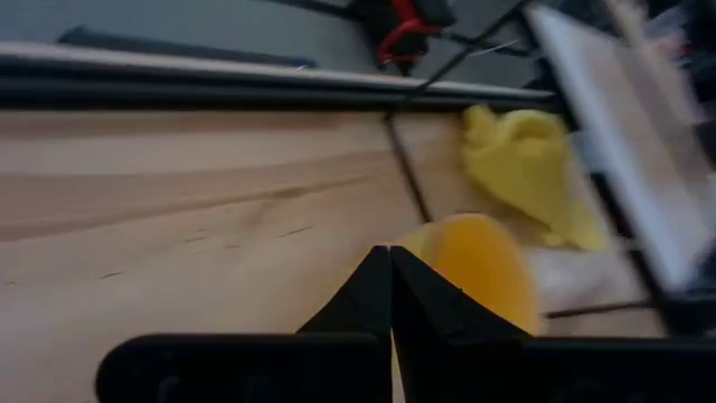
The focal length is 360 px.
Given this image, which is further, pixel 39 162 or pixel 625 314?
pixel 625 314

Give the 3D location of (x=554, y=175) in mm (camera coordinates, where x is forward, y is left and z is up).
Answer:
(390, -210, 33)

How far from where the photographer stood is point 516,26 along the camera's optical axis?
9.64 inches

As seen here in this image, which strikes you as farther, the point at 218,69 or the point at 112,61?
the point at 218,69

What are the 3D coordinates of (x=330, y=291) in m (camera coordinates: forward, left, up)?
(0.247, 0.020, -0.059)

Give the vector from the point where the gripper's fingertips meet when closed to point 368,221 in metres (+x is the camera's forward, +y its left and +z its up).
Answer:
(0.178, 0.004, 0.007)

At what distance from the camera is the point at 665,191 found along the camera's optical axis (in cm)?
25.9

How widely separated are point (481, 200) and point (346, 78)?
189mm

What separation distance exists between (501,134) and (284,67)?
0.225m

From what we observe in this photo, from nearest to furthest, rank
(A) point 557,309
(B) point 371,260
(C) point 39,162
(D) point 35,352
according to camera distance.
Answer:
1. (B) point 371,260
2. (D) point 35,352
3. (C) point 39,162
4. (A) point 557,309

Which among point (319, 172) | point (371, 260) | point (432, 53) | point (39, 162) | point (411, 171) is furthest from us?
point (432, 53)

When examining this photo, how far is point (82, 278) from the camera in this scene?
0.174 m

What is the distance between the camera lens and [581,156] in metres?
0.231

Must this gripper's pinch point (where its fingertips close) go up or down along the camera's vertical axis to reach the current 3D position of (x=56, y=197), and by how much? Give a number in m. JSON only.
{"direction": "up", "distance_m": 0.023}

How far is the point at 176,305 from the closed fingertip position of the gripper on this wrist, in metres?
0.141

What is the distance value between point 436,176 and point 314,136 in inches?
5.23

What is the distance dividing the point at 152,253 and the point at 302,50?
135.6cm

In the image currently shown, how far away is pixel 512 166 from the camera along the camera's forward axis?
14.60 inches

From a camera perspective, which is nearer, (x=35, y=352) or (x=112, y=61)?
(x=35, y=352)

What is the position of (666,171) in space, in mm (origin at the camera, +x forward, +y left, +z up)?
(278, -237, 26)

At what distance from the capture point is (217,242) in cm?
21.6

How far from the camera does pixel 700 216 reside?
29.7cm

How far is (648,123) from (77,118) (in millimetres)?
399

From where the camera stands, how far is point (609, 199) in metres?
0.218

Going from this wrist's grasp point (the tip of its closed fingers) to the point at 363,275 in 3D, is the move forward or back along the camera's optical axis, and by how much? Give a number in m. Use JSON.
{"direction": "back", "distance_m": 0.027}

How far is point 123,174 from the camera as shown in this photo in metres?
0.199
